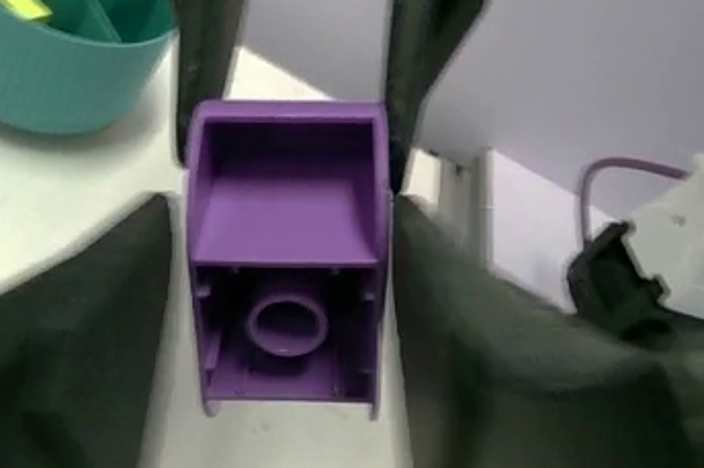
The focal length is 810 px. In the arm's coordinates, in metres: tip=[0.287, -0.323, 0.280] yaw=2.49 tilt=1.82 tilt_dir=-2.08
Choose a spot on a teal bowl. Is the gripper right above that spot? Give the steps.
Teal bowl: pixel (62, 72)
Where the gripper would land: (279, 210)
Error right in the picture: about -0.056 m
Error up in the picture: about 0.278 m
Picture right, in the arm's axes = (cos(yaw), sin(yaw)) = (cos(2.49), sin(2.49)) = (-0.795, 0.606)
Picture up, in the arm's axes = (-sin(yaw), cos(yaw)) = (-0.606, -0.795)
Move = error right * picture right + error up * picture up = -0.056 * (-0.795, 0.606) + 0.278 * (-0.606, -0.795) = (-0.124, -0.255) m
Target = tip + move = (0.287, -0.323) + (-0.124, -0.255) = (0.163, -0.578) m
Distance to move = sqrt((-0.124)^2 + (-0.255)^2) = 0.284 m
Lined up (within 0.02 m)? 0.284 >= 0.02, so no
